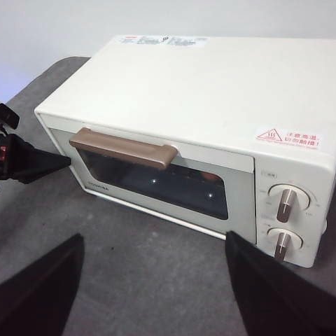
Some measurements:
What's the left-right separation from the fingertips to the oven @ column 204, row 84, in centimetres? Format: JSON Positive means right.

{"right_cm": 5.9}

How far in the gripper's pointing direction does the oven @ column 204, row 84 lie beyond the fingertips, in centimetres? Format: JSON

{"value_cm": 27.5}

